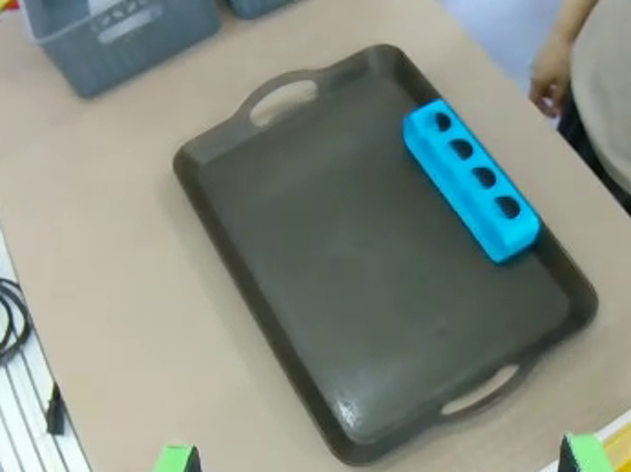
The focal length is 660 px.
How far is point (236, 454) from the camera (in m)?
0.592
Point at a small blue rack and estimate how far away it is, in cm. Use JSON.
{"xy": [502, 219], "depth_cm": 59.7}
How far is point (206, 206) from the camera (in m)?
0.680
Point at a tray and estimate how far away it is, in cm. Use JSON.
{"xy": [396, 328], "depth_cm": 62.3}
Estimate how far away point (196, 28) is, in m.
0.757
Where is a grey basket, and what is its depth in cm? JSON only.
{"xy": [101, 50], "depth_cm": 69.9}
